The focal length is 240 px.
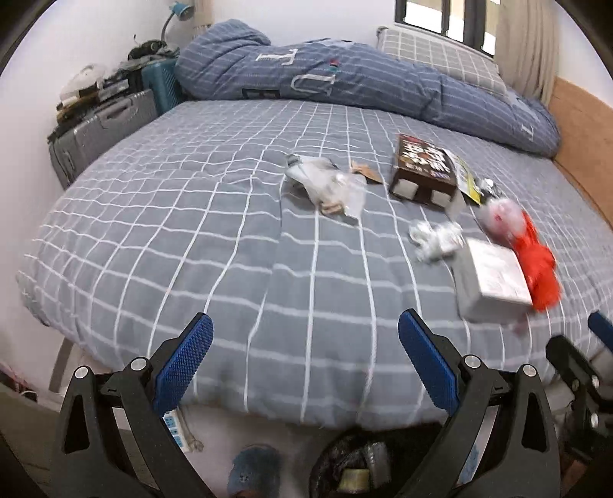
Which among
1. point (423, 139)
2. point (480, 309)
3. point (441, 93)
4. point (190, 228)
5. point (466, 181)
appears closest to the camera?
point (480, 309)

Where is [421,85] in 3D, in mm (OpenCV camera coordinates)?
(407, -578, 591)

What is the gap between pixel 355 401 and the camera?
0.505 ft

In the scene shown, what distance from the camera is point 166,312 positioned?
18.4cm

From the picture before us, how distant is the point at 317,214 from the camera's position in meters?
0.253

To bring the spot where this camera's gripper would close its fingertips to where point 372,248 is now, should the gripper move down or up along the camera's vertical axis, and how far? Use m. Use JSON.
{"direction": "up", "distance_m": 0.038}

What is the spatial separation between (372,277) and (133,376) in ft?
0.624

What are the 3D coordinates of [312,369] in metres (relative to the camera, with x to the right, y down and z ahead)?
(0.006, 0.087, 0.160)

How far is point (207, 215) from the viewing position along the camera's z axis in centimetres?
26.2

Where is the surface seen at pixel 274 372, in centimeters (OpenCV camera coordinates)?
(-2.2, 9.2, 16.1)

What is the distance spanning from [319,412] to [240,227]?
0.200m

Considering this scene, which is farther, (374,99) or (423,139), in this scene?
(374,99)

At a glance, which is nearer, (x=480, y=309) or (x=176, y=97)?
(x=480, y=309)

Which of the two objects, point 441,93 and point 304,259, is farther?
point 441,93

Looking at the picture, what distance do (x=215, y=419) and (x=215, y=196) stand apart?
59.7 cm

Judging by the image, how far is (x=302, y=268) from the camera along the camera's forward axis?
20.3cm

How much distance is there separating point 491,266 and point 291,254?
0.190m

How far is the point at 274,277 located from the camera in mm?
197

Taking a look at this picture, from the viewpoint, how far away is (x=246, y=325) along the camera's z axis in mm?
176

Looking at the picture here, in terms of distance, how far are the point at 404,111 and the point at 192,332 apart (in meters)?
0.903

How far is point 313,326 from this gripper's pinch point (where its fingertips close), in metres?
0.047

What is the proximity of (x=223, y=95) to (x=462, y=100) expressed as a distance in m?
0.929

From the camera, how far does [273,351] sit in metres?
0.166

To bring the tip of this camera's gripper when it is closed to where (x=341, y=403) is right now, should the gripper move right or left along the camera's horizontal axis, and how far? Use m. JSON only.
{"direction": "right", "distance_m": 0.029}

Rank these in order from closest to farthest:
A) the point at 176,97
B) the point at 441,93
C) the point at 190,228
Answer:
the point at 190,228 → the point at 441,93 → the point at 176,97

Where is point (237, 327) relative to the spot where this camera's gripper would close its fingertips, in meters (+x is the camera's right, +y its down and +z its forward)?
(-0.053, 0.026, 0.046)

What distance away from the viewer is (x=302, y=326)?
172mm
